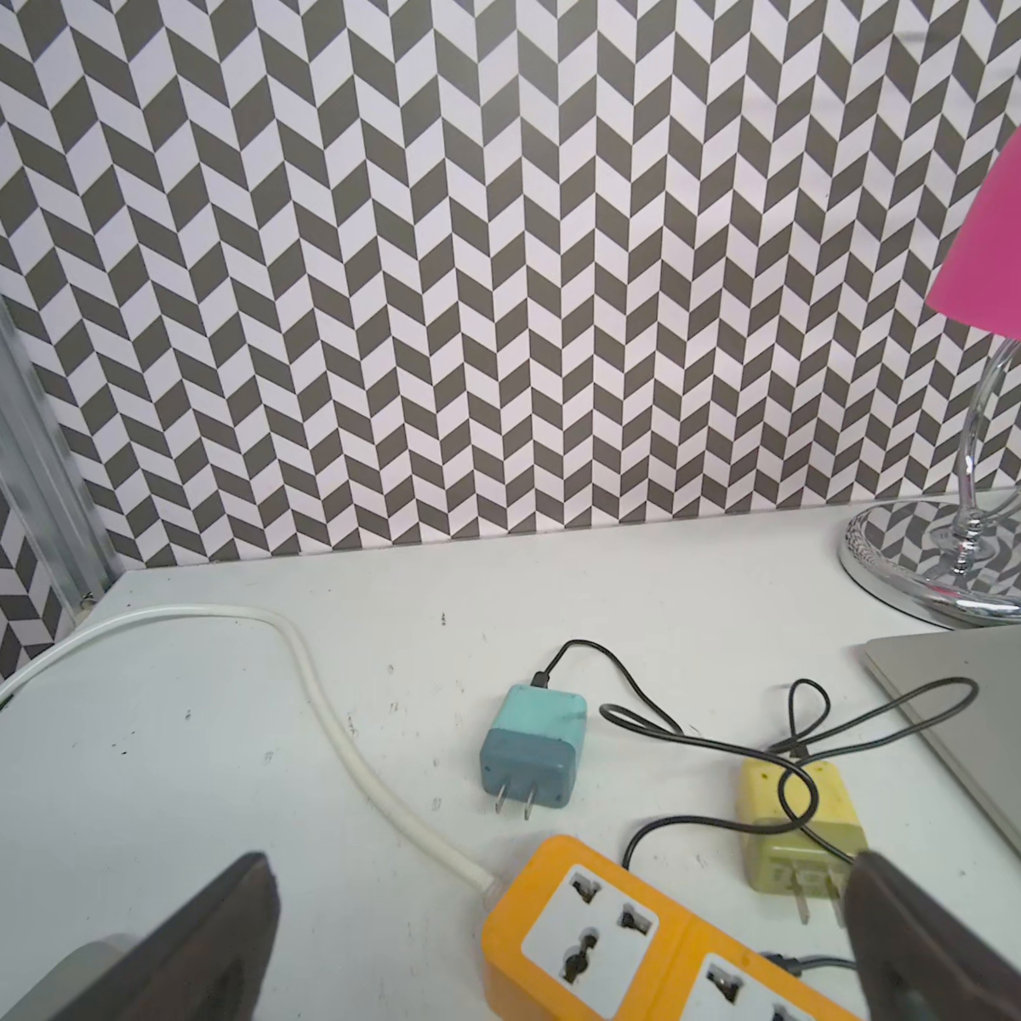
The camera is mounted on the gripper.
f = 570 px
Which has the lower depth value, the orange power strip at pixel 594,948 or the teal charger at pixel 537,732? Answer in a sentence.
Between the orange power strip at pixel 594,948 and the teal charger at pixel 537,732, the one closer to the camera is the orange power strip.
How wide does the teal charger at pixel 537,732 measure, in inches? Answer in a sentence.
Side to side, the width of the teal charger at pixel 537,732 is about 1.7 in.
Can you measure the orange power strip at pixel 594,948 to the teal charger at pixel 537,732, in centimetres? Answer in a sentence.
In the real scene, the orange power strip at pixel 594,948 and the teal charger at pixel 537,732 are separated by 8.9 cm, point to point.
